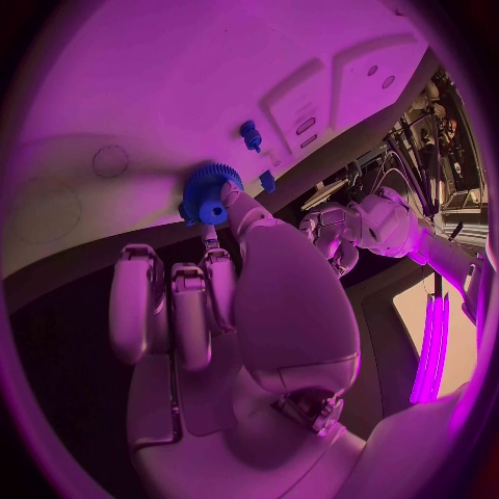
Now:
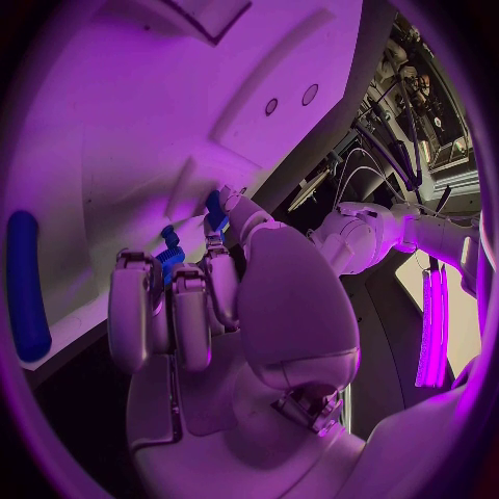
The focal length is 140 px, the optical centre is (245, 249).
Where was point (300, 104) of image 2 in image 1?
[381, 85]
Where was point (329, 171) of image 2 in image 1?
[347, 180]
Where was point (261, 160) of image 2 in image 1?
[340, 115]
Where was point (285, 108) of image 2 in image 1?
[374, 80]
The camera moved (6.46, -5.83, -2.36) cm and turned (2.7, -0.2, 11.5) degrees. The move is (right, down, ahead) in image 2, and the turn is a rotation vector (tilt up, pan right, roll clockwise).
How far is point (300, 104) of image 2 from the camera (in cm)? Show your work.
In image 1: (381, 85)
Lens distortion: too large to triangulate
Depth ≈ 9.6 cm
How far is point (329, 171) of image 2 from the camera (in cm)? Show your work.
In image 1: (347, 180)
Lens distortion: too large to triangulate
Depth ≈ 115.9 cm
